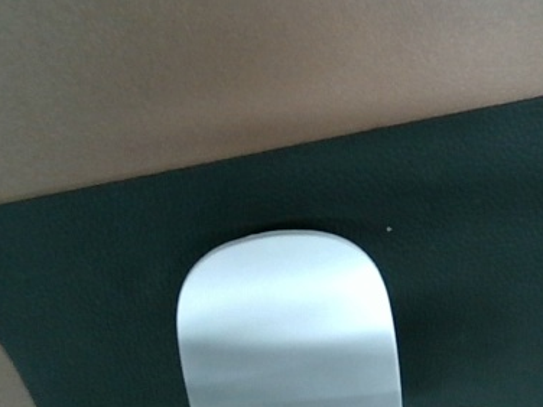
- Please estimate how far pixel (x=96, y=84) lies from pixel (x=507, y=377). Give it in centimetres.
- 15.2 centimetres
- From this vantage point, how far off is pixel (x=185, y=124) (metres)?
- 0.145 metres
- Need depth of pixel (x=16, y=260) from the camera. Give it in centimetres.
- 16.3 centimetres
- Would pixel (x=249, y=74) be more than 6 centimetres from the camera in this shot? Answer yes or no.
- yes
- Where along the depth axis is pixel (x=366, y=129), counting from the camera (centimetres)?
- 14.3 centimetres
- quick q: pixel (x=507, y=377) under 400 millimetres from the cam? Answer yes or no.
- yes
